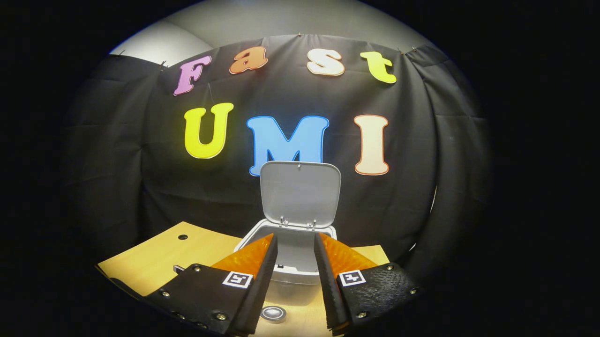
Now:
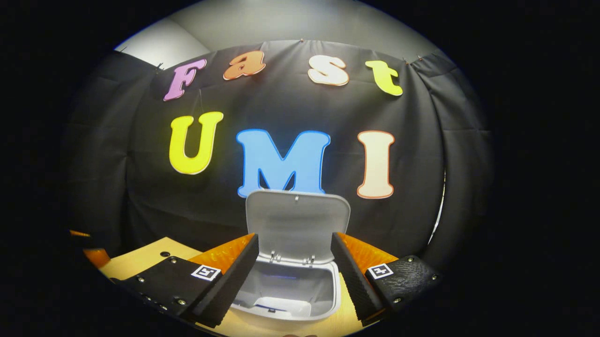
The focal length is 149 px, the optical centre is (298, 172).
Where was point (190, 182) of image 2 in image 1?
[205, 166]
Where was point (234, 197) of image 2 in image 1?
[246, 177]
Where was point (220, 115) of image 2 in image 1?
[230, 105]
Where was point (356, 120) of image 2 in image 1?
[353, 105]
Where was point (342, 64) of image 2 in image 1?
[338, 56]
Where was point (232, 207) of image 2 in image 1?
[245, 186]
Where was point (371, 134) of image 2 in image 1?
[367, 118]
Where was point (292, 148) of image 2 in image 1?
[296, 131]
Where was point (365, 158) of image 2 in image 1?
[361, 139]
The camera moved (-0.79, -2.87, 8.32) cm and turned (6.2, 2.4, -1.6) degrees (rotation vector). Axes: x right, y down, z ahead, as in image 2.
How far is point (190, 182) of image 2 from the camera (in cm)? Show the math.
Same point in image 1: (205, 166)
Lens distortion: too large to triangulate
Estimated depth ~ 52.4 cm
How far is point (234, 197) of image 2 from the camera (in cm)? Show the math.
Same point in image 1: (246, 177)
Lens distortion: too large to triangulate
Estimated depth ~ 53.0 cm
